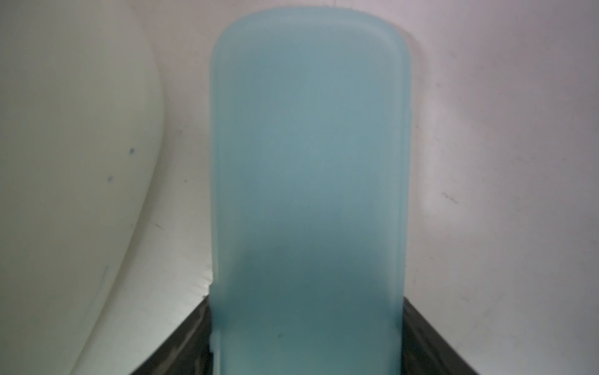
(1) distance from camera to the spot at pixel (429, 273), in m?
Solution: 0.097 m.
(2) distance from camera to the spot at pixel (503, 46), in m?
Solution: 0.091 m.
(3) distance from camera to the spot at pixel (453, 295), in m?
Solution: 0.098 m.
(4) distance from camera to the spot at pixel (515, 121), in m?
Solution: 0.092 m.
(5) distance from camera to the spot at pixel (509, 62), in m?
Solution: 0.091 m.
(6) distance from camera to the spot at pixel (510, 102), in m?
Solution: 0.092 m.
